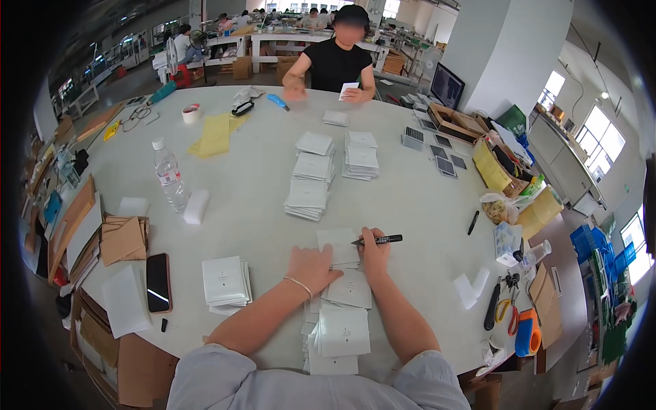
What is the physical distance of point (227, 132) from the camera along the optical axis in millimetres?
682

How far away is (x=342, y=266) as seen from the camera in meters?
0.460

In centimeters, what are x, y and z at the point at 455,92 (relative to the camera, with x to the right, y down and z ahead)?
(79.2, -78.0, 113.1)

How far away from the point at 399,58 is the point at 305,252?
3.697 metres

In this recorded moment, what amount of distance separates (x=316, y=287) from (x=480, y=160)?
34.63 inches

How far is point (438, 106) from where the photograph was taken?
1.015 meters

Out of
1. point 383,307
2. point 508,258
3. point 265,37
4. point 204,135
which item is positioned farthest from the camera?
point 265,37

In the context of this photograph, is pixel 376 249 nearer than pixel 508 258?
Yes

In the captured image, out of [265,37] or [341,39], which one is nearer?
[341,39]

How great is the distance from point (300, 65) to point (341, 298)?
3.473ft

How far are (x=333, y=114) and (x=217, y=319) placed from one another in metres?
0.836

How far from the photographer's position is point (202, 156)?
60.2cm

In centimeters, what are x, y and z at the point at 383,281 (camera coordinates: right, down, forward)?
(8.9, 15.3, 40.5)

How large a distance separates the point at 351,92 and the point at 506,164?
2.378 ft

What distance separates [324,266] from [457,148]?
880 millimetres

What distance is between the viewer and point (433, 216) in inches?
23.98

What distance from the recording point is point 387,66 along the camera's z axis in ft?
8.900

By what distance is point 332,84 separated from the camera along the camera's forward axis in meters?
0.974

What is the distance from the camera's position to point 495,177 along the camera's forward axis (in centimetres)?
69.7

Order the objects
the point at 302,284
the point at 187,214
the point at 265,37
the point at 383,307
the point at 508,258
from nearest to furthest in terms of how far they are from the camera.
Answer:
the point at 302,284, the point at 383,307, the point at 187,214, the point at 508,258, the point at 265,37

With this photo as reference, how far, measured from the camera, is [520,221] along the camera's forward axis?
58.9 cm

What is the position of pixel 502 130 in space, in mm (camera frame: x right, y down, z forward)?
(982, -455, 929)
